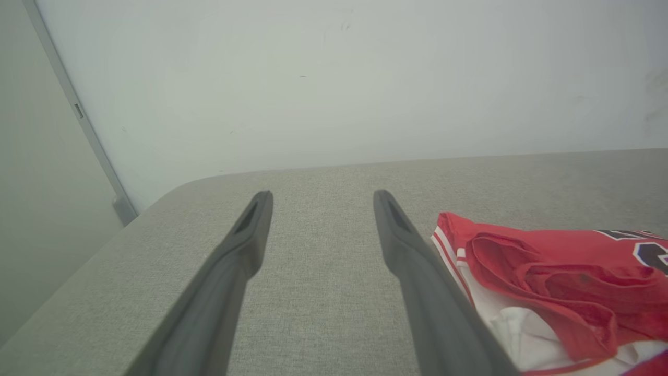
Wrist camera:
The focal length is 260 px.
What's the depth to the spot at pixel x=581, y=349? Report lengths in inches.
about 5.5 in
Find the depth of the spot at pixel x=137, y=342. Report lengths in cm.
about 22.0 cm
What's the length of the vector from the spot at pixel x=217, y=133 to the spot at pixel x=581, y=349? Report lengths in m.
about 0.754 m
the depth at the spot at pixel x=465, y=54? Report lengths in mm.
about 556 mm
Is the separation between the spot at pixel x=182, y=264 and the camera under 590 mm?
yes
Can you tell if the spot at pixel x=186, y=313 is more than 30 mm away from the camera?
yes
